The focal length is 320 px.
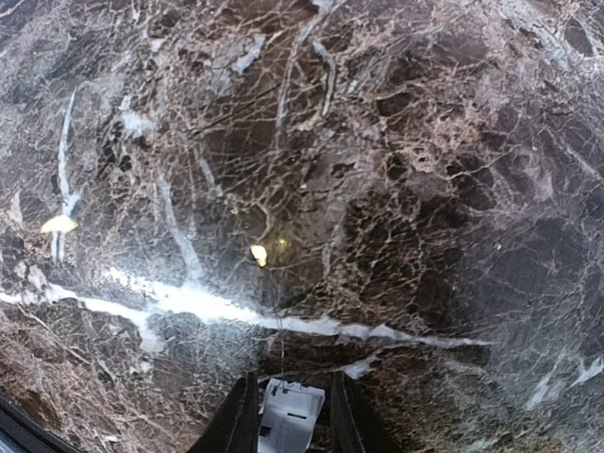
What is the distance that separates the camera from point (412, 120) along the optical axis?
0.296ft

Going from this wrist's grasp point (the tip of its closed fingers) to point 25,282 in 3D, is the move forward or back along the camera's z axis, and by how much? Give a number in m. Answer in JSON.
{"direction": "forward", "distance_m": 0.021}

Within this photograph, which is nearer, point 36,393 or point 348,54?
point 348,54

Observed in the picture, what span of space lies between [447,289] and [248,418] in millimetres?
71

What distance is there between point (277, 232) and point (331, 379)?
5.2 centimetres

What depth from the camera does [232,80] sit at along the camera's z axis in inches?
3.80

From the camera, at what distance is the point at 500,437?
0.301ft

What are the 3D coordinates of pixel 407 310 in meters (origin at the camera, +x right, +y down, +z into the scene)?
(0.035, 0.026, 0.094)

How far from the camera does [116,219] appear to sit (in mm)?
105

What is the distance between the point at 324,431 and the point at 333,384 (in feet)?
0.07

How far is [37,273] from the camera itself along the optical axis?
0.11m

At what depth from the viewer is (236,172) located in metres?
0.10

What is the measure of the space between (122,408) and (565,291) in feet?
0.60

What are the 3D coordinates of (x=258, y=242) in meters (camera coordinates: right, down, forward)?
(-0.011, 0.005, 0.099)

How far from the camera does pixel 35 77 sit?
0.354 feet

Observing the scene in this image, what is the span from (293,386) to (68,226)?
0.10 m

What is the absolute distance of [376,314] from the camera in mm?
96

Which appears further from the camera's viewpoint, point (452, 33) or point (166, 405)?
point (166, 405)

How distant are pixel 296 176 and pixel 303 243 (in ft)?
0.07

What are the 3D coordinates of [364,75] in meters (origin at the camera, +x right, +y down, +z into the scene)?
(0.022, -0.047, 0.091)

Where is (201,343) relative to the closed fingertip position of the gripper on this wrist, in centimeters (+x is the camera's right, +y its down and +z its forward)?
(-3.2, -1.2, 1.0)

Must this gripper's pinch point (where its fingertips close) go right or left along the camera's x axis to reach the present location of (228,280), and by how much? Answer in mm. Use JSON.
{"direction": "left", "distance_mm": 21}

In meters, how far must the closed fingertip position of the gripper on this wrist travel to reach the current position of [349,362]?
0.02

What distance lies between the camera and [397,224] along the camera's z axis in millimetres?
93
